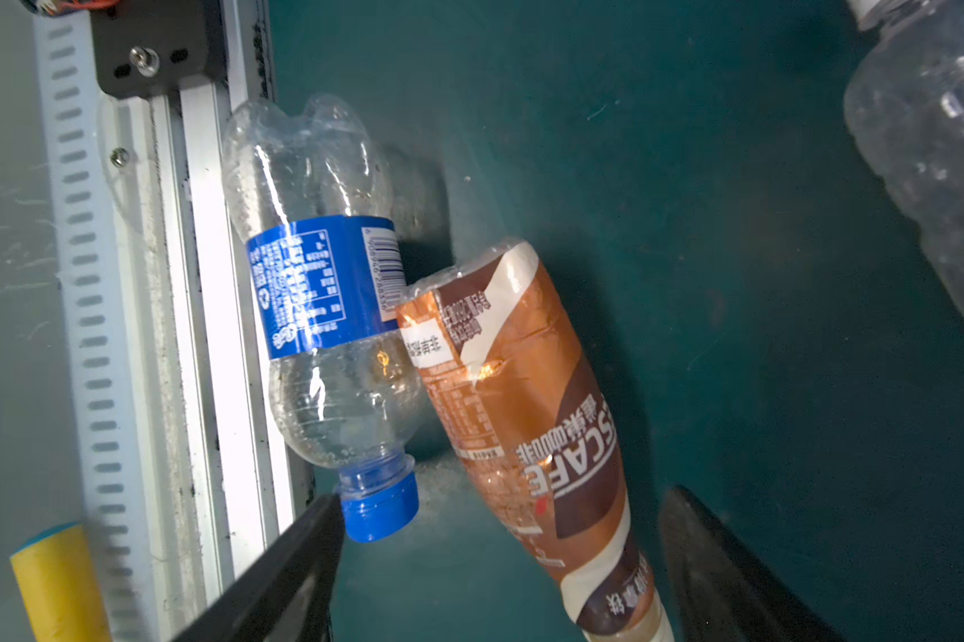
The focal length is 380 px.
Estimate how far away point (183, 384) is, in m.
0.20
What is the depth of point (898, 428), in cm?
15.5
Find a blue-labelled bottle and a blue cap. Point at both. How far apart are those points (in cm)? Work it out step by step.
Blue-labelled bottle: pixel (306, 170), depth ~ 13.7 cm
Blue cap: pixel (378, 513), depth ~ 13.7 cm
Offset across the image ~ 11.7 cm
Depth offset = 13.7 - 13.7 = 0.0 cm
Straight-line distance = sqrt(offset across the image**2 + depth offset**2) = sqrt(11.7**2 + 0.0**2) = 11.7 cm
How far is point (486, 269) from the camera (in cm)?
12.2
